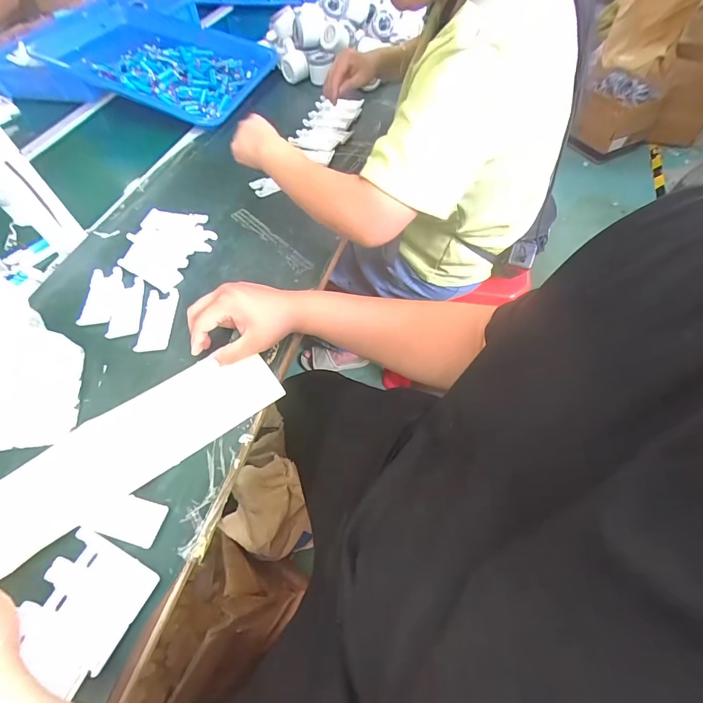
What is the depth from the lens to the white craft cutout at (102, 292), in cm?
55.2
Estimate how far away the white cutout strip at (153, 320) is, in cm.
52.3
